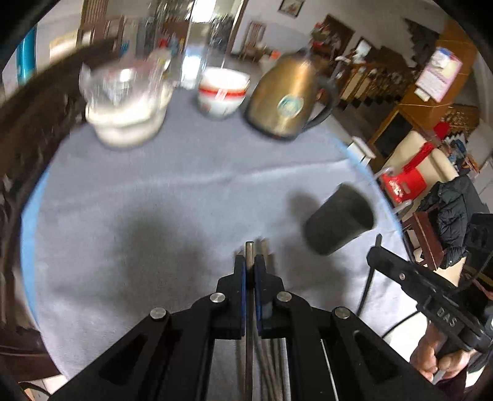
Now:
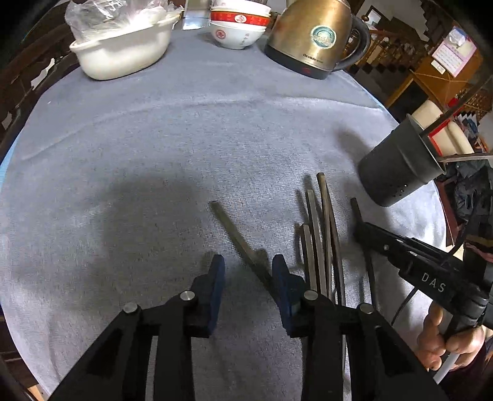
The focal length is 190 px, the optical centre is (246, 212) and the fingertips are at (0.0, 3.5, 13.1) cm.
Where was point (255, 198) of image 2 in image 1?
[221, 257]
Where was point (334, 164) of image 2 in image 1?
[282, 227]
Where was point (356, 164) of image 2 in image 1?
[303, 223]
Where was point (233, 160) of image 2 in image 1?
[208, 231]
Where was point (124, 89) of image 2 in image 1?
[131, 163]
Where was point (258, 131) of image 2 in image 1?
[227, 207]
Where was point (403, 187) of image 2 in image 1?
[339, 240]
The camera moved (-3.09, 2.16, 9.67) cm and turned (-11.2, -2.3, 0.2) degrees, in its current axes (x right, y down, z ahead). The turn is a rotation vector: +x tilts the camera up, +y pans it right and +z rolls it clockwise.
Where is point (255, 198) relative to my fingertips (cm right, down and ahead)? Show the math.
Match in image 1: (221, 257)
Lens distortion: small
Corrected for the turn = (221, 257) rotated by (11.2, 2.3, -0.2) degrees = (229, 219)
Shift in x = 229 - 255 = -26 px
Pixels from centre = 229 - 246 = -17 px
Depth = (focal length · move right - pixels from centre · move ahead) / shift = (190 · (-3.09) - (-17) · 9.67) / (-26) = (-587.1 - (-164.39)) / (-26) = -422.71 / (-26) = 16.3 cm
Right of the camera = (x - centre x) · depth / focal length = (255 - 246) · 16.3 / 190 = 0.8 cm
Down from the camera = (y - centre y) · depth / focal length = (198 - 212) · 16.3 / 190 = -1.2 cm
Offset = (right, down, depth) - fingertips = (0.8, -1.2, 16.3) - (0.0, 3.5, 13.1) = (0.8, -4.7, 3.2) cm
Between the fingers? no
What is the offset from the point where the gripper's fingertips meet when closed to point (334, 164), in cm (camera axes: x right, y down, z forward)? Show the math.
Match in image 1: (282, 227)
Lens distortion: too large to triangulate
Estimated depth ≈ 20.1 cm
Right of the camera ≈ 10.4 cm
Down from the camera ≈ -5.5 cm
Offset = (right, down, depth) - fingertips = (10.4, -5.5, 20.1) - (0.0, 3.5, 13.1) = (10.4, -9.0, 7.0) cm
Between the fingers? no
